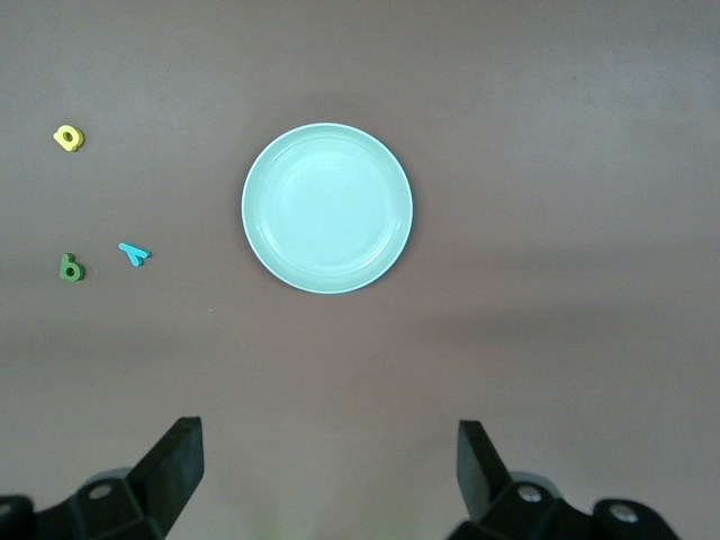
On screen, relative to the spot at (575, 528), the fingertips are higher.
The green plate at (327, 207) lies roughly 38.9 cm from the fingertips.
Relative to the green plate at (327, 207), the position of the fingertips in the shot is lower.
